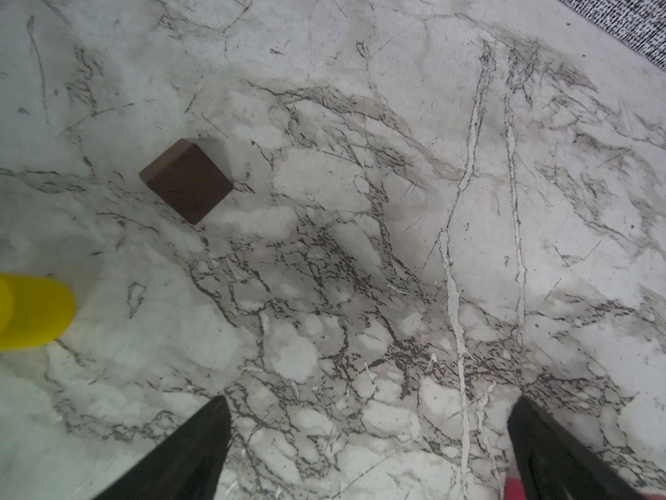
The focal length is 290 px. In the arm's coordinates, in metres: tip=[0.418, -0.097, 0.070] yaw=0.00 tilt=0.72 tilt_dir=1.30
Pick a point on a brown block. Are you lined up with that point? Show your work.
Brown block: pixel (183, 178)
Where the gripper would land if lowered straight down: (339, 377)
Offset right in the image: about -0.082 m
Offset up in the image: about 0.094 m
Image right, in the arm's axes = (cos(yaw), sin(yaw)) = (cos(0.00), sin(0.00)) = (1.000, 0.000)
Image up, in the arm's axes = (-sin(yaw), cos(yaw)) = (0.000, 1.000)
Move = offset right * image right + offset up * image up = -0.082 * (1.000, 0.000) + 0.094 * (0.000, 1.000) = (-0.082, 0.094) m
New position = tip + move = (0.418, -0.097) + (-0.082, 0.094) = (0.336, -0.003) m
Distance to move = sqrt((-0.082)^2 + 0.094^2) = 0.125 m
Lined up (within 0.02 m)? 0.125 >= 0.02, so no
